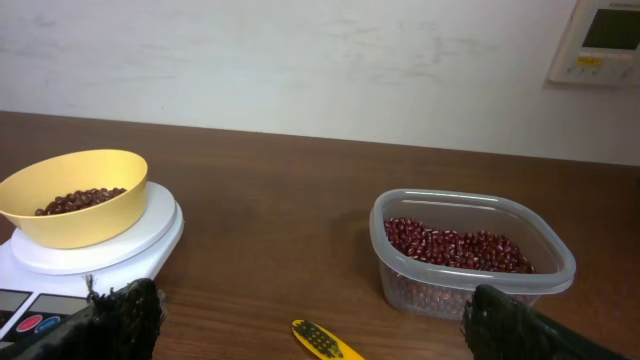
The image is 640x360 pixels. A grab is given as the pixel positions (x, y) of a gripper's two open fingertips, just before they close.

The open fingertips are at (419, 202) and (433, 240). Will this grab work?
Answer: Yes

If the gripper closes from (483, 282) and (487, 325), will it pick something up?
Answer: Yes

